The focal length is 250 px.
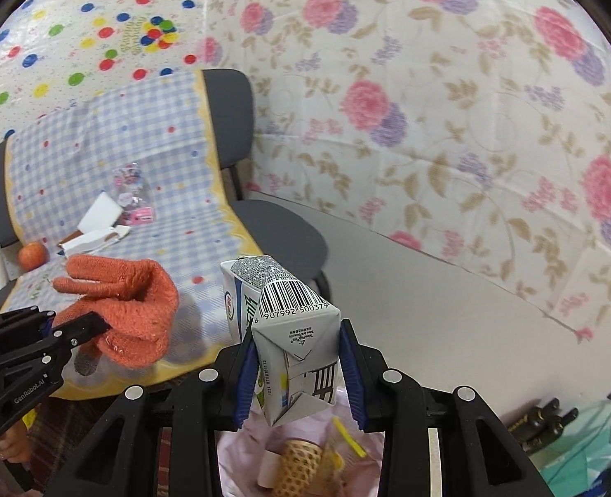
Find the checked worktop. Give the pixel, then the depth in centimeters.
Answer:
(103, 156), 41.1 centimeters

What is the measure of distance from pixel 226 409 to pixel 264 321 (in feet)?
0.14

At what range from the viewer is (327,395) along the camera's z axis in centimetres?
12.2

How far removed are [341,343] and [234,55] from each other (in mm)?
850

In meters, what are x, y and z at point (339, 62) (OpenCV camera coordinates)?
(0.074, -0.400, 0.436)

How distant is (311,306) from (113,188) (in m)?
0.58

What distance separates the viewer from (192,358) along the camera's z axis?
272 millimetres

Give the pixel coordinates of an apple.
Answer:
(33, 255)

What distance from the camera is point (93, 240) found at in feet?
1.22

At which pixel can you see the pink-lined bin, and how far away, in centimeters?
[297,470], 35.0 centimeters

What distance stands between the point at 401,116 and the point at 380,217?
22.4 centimetres

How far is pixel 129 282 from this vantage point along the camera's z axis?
15.4 cm

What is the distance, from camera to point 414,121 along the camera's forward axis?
399 millimetres

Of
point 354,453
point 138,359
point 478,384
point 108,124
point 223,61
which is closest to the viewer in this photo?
point 138,359

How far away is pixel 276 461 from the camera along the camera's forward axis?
37.5 centimetres

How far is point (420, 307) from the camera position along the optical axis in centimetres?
54.6

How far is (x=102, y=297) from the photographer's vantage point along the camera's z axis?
136 millimetres

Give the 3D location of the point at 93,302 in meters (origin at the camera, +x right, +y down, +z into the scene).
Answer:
(-0.150, 0.036, 0.131)

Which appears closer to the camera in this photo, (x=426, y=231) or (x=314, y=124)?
(x=426, y=231)

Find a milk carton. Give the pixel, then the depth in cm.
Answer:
[292,346], 10.4 cm

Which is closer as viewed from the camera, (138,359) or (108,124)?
(138,359)
